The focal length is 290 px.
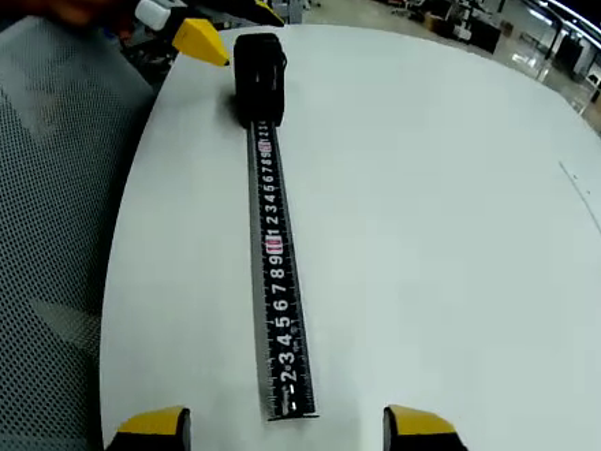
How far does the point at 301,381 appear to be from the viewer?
12.6 cm

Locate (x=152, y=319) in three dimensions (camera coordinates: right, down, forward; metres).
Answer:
(-0.091, 0.055, 0.153)

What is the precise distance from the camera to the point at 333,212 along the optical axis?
0.678ft

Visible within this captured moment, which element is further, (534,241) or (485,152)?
(485,152)

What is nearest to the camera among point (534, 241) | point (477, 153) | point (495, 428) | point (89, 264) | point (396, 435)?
point (396, 435)

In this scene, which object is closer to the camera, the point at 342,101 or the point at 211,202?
the point at 211,202

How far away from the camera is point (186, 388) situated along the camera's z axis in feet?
0.429

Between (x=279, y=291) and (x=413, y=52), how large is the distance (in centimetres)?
54.3

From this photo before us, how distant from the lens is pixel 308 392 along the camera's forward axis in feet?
0.404

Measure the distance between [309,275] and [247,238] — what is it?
48 millimetres

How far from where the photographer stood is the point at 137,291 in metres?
0.163

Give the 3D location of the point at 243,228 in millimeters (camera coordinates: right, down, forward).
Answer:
(-38, 2, 195)

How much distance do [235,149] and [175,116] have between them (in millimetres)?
101

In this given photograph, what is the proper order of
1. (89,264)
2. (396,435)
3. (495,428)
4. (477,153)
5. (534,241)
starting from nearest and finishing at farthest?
(396,435) → (495,428) → (89,264) → (534,241) → (477,153)

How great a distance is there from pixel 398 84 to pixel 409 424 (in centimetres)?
39.5

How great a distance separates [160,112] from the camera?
28.7 cm

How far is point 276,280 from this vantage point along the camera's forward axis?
16.1 centimetres

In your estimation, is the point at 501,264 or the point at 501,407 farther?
the point at 501,264

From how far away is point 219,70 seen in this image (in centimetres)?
35.2

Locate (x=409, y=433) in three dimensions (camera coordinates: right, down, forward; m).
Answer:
(0.037, 0.065, 0.070)

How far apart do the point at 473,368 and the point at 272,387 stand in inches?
5.03

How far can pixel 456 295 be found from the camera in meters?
0.173

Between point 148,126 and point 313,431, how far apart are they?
1.030 feet
